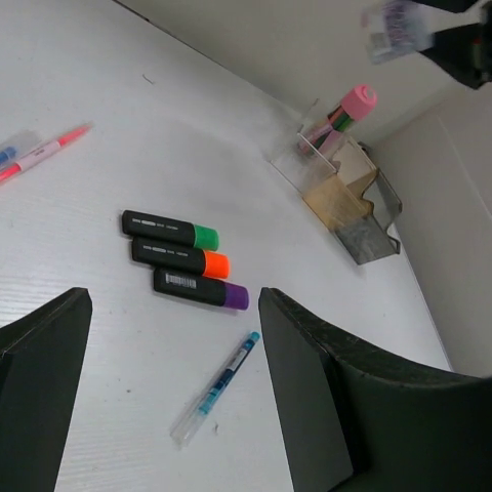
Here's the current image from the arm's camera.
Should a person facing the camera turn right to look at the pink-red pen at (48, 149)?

Yes.

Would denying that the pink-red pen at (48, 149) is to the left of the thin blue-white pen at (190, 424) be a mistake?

Yes.

